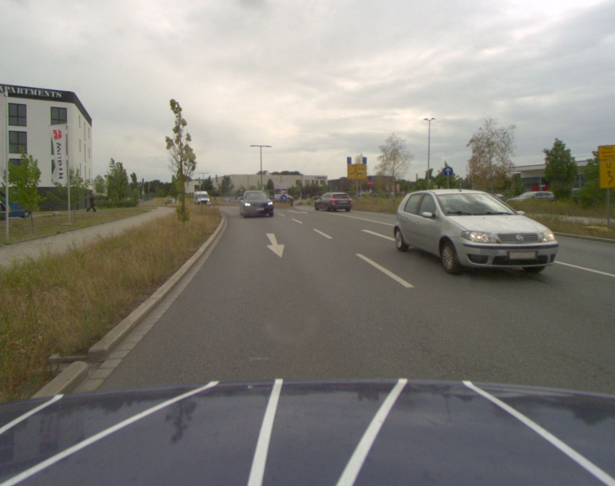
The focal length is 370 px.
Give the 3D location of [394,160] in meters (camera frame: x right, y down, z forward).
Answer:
(9.65, -9.34, 41.50)

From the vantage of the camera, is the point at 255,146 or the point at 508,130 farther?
the point at 255,146

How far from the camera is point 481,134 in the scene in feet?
87.9

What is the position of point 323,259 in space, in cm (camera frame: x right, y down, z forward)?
(33, 37, 900)

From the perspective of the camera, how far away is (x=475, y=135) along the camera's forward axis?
27119 millimetres

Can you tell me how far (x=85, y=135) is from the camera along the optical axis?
4804cm

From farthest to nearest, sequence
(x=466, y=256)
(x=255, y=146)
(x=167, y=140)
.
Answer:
(x=255, y=146) > (x=167, y=140) > (x=466, y=256)

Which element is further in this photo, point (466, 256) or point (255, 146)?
point (255, 146)

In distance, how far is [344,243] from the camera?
11.4 metres

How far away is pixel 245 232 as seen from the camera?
1504cm

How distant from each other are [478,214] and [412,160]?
3467 cm

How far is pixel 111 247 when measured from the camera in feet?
32.7

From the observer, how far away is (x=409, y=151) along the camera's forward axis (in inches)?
1622

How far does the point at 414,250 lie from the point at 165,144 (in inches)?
432

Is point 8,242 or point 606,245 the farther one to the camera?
point 606,245

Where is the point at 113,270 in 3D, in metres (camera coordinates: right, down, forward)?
(-4.17, 0.58, 7.67)

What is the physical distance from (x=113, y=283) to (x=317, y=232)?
9.41m

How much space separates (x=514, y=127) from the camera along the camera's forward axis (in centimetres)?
2659

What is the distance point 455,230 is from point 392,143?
3715cm

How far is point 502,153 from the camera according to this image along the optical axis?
87.4ft

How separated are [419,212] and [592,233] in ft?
26.4

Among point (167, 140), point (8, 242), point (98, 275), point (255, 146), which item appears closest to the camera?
point (98, 275)

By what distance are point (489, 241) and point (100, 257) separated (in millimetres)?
8422
